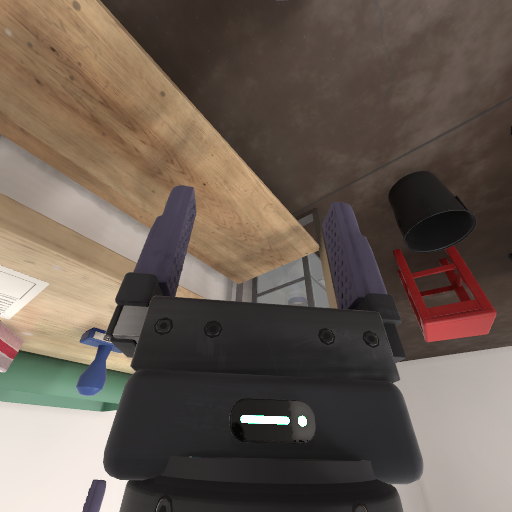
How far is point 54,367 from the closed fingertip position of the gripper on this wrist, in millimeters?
541

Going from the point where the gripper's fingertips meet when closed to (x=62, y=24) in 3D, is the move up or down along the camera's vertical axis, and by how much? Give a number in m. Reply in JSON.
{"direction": "up", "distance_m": 0.449}

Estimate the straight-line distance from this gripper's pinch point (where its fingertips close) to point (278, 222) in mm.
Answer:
812

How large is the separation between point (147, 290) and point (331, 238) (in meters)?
0.09

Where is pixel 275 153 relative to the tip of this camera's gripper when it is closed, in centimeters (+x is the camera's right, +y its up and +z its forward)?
(7.5, 38.4, 84.6)

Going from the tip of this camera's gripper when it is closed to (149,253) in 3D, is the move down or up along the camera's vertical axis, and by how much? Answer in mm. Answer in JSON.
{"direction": "down", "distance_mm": 25}

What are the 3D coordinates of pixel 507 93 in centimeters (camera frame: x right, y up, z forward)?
(82.2, 53.1, 79.7)

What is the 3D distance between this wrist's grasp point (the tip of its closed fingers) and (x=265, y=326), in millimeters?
75

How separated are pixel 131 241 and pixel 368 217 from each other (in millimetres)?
1103

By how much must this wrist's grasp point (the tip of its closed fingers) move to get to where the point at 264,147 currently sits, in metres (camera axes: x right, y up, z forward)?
(0.030, 0.400, 0.828)

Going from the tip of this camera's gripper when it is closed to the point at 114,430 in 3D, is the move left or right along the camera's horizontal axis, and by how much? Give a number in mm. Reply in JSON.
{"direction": "left", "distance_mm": 33}

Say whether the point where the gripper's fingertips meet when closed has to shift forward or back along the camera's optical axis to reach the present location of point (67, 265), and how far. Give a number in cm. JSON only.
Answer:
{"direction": "forward", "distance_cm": 9.1}

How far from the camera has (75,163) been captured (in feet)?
2.46

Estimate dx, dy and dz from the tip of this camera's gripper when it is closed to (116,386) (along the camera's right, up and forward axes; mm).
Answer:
(-297, -300, 384)

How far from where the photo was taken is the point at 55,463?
573 millimetres

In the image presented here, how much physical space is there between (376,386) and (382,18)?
96.1 centimetres

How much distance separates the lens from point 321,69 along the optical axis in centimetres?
75.5

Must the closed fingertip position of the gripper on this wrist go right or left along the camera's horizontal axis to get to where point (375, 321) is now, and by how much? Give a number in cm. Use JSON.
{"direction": "right", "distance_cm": 3.2}

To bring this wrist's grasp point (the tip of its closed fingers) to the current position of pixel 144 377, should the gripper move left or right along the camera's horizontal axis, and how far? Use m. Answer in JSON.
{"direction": "left", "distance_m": 0.029}

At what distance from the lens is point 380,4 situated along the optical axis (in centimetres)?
64.3
